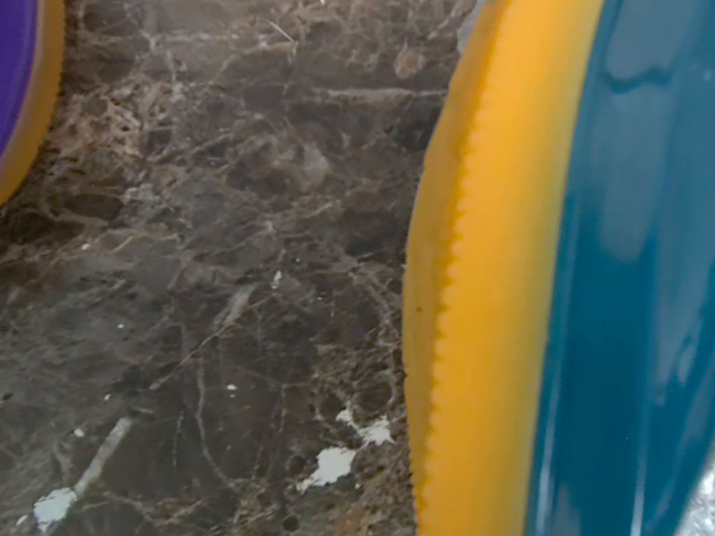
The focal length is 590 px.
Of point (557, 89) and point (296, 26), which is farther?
point (296, 26)

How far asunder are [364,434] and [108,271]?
7.2 centimetres

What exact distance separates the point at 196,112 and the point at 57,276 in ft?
0.162

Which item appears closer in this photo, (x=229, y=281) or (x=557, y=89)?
(x=557, y=89)

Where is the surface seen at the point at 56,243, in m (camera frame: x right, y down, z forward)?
(-0.070, -0.006, 0.164)

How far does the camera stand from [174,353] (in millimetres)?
157

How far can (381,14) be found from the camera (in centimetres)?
15.8

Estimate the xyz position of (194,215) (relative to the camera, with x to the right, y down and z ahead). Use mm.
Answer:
(-38, -13, 159)

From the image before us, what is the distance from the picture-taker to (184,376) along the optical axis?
0.156 m

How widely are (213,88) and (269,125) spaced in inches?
0.67

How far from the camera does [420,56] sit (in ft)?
0.509

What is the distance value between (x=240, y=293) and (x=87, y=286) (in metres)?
0.036

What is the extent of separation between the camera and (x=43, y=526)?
0.157m

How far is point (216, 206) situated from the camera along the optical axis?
159mm

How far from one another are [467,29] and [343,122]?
40mm

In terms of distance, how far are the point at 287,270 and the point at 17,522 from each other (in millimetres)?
80

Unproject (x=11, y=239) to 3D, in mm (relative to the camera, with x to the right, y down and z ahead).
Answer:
(-81, -7, 165)

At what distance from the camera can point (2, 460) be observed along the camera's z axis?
0.525 feet

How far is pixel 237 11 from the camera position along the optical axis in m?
0.163

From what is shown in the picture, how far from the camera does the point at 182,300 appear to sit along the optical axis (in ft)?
0.517
